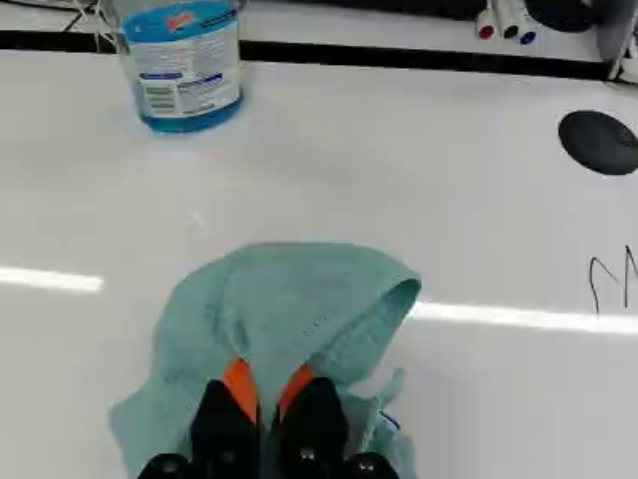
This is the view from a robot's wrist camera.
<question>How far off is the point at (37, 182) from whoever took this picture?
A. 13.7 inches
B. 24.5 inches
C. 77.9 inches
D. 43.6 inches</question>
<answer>A. 13.7 inches</answer>
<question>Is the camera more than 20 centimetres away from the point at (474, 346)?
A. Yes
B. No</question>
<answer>A. Yes</answer>
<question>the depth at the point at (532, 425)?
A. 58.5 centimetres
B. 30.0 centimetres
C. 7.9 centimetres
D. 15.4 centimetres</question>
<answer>B. 30.0 centimetres</answer>
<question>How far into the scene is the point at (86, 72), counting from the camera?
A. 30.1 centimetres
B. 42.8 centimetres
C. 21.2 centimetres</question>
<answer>B. 42.8 centimetres</answer>
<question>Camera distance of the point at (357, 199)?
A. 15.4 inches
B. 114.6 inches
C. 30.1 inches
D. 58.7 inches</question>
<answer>A. 15.4 inches</answer>
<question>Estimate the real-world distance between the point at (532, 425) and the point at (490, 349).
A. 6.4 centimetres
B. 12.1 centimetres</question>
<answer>A. 6.4 centimetres</answer>
